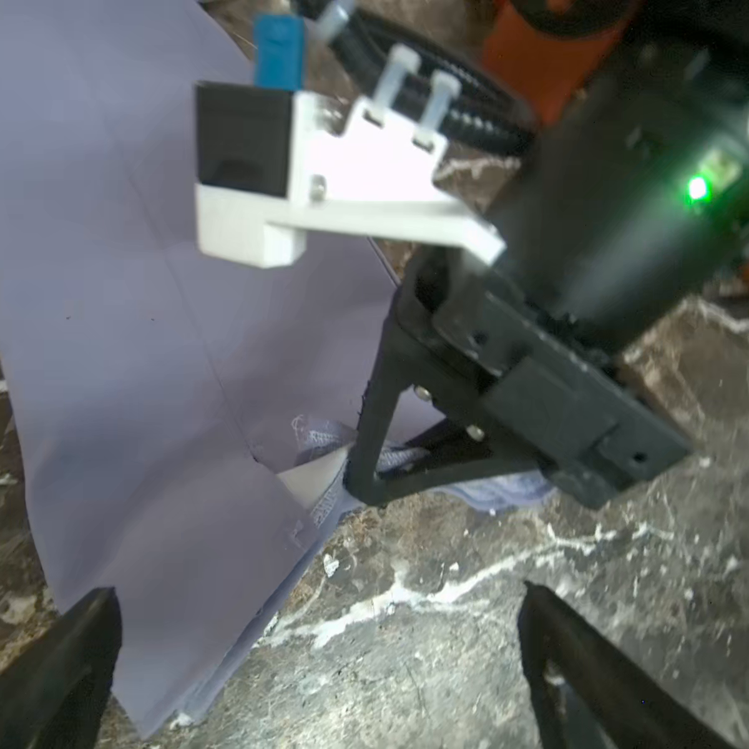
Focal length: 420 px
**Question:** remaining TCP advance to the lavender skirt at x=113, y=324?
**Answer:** Roughly 162 mm ahead of the tips.

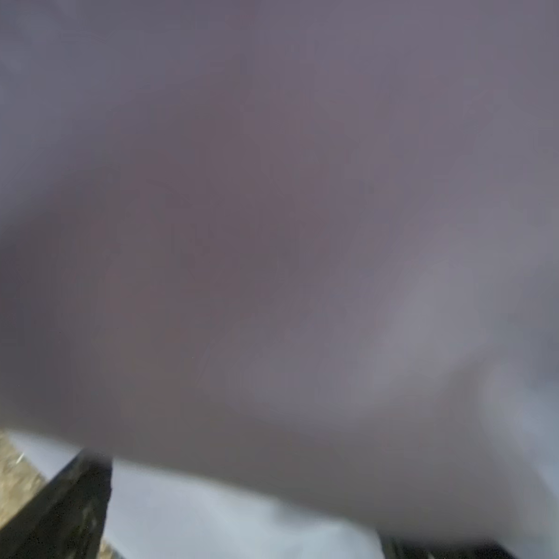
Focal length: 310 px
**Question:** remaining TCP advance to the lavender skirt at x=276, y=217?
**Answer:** Roughly 32 mm ahead of the tips.

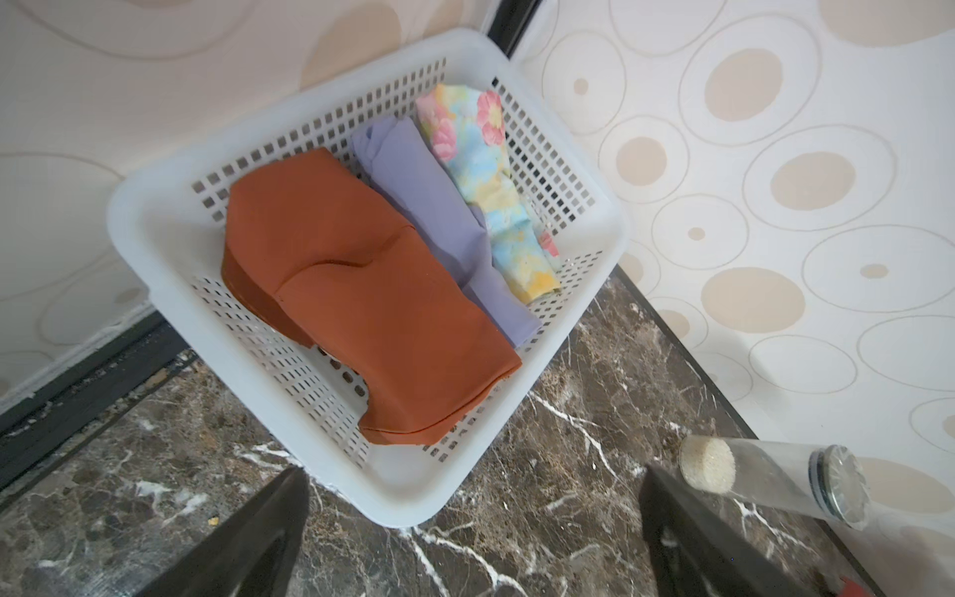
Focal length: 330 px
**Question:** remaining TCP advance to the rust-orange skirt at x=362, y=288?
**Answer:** Roughly 146 mm ahead of the tips.

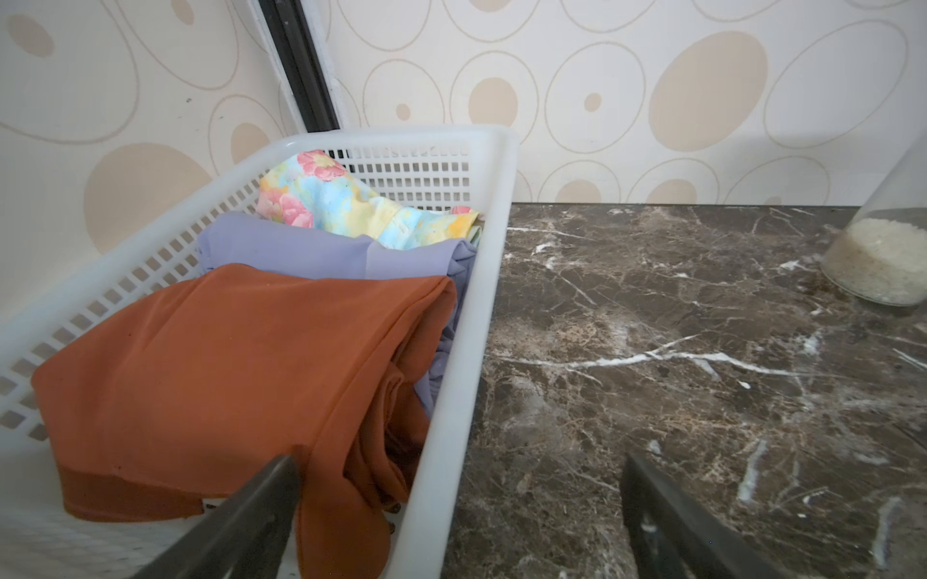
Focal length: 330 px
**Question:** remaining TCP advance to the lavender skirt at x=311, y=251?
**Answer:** Roughly 156 mm ahead of the tips.

